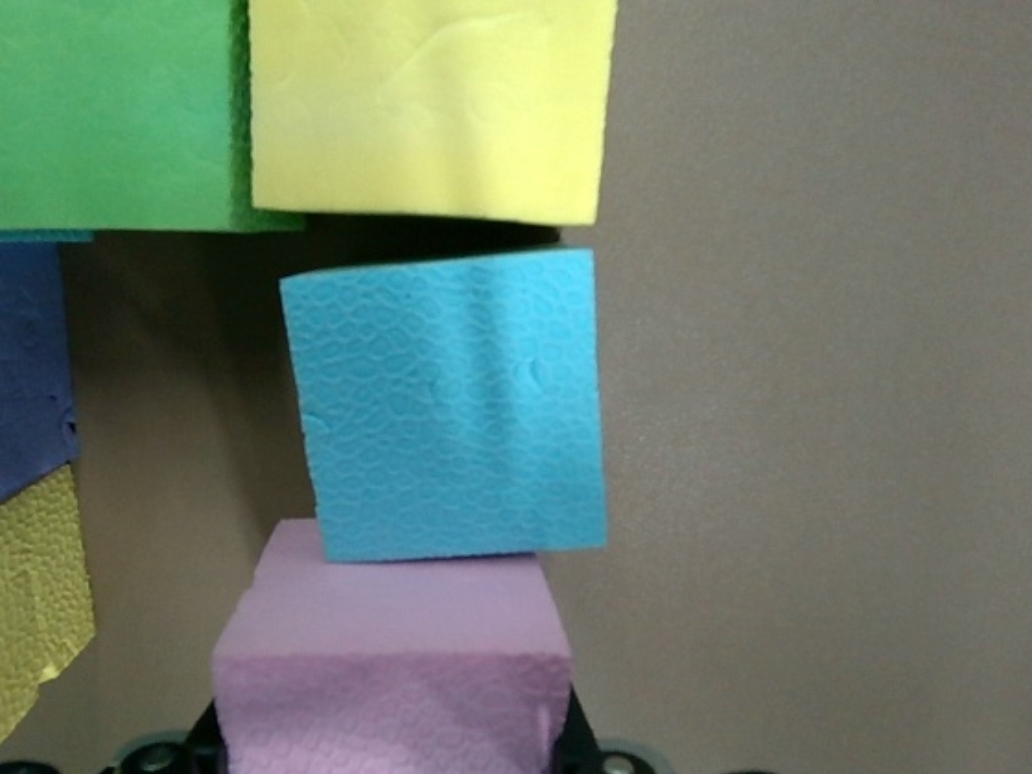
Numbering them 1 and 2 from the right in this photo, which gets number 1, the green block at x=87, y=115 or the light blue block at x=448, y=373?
the light blue block
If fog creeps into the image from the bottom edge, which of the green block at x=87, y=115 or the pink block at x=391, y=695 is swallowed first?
the pink block
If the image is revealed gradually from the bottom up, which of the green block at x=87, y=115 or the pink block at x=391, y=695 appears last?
the green block
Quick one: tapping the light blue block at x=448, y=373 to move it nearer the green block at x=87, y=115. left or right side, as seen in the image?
right
